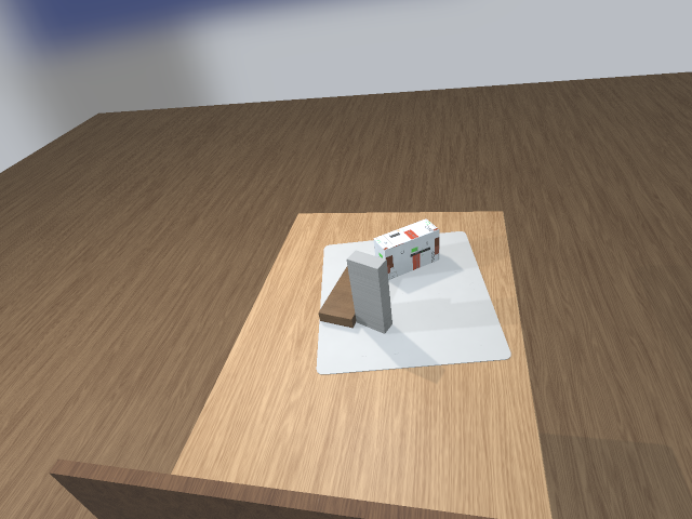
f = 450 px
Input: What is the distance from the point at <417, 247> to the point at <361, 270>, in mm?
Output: 283
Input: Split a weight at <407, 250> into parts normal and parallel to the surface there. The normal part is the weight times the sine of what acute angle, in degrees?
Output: 0
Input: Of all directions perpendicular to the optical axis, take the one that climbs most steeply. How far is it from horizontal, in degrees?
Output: 53
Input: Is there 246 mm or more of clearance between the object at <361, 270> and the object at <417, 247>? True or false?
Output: False
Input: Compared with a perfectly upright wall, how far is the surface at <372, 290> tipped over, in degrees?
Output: 0
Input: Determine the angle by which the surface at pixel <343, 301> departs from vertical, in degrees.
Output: 90
